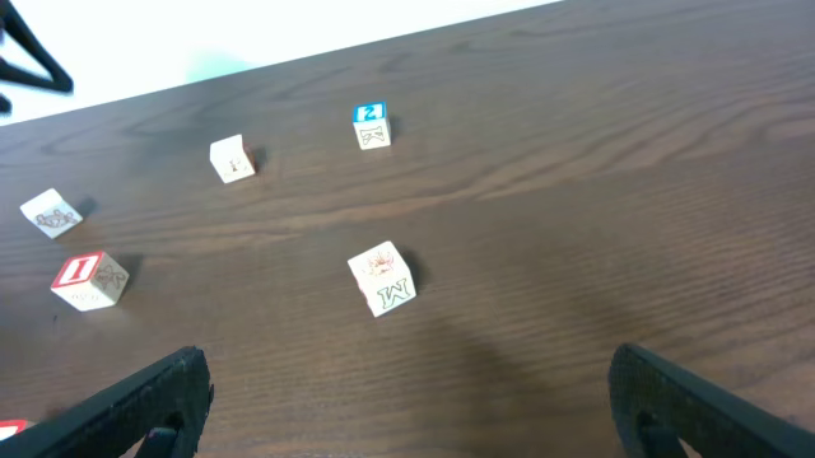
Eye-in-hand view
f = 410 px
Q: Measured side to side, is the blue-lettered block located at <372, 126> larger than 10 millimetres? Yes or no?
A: Yes
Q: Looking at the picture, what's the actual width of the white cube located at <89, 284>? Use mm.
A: About 45 millimetres
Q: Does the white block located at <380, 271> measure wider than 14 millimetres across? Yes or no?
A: Yes
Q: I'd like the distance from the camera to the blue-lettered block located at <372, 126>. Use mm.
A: About 372 millimetres
